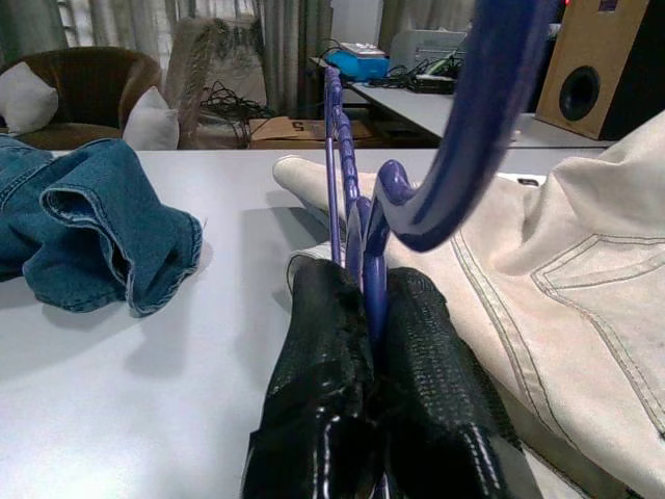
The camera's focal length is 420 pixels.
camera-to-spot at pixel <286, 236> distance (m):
0.42
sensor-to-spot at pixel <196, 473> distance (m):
0.20
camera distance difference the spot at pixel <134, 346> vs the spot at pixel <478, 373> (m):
0.21
